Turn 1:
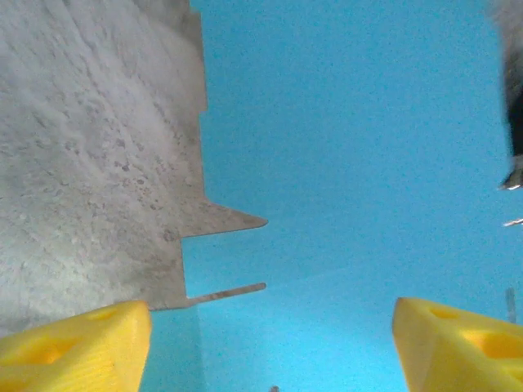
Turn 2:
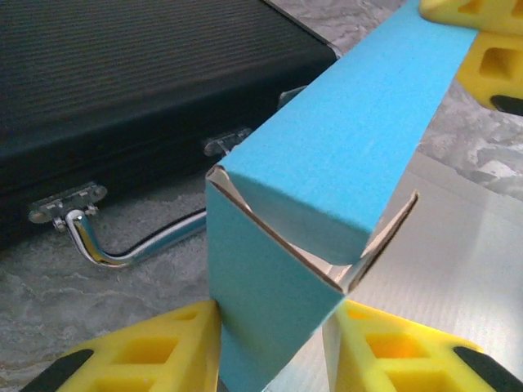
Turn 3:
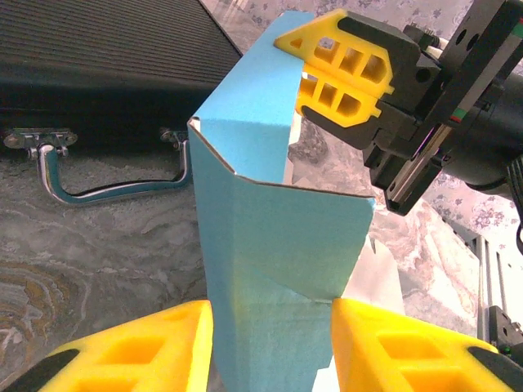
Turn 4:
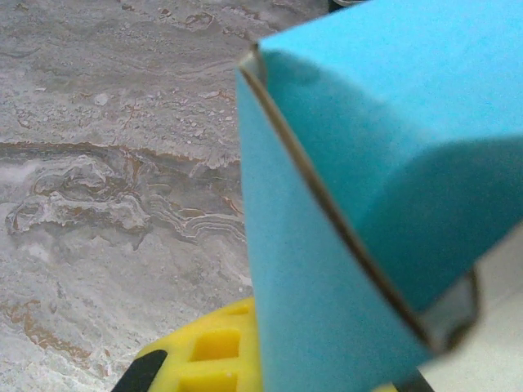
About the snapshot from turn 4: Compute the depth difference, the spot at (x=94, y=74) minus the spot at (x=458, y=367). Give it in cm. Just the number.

8.8

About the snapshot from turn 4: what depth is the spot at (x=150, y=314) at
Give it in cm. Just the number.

19.3

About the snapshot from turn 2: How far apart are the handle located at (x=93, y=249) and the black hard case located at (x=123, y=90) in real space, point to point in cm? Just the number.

8.1

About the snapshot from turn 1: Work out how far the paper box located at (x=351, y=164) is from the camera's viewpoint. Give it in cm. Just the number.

20.6

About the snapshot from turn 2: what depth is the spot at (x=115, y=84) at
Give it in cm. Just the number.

16.3

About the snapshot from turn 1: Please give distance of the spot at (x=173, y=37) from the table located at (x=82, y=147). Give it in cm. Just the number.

6.0

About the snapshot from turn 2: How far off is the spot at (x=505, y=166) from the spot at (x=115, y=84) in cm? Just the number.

31.4

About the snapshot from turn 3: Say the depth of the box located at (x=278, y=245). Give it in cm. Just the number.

8.2

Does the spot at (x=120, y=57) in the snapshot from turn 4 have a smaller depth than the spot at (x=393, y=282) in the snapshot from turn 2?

No

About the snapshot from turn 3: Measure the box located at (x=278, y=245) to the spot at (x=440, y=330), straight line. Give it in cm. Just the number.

4.1

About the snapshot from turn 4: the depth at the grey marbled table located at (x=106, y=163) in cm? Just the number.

22.2

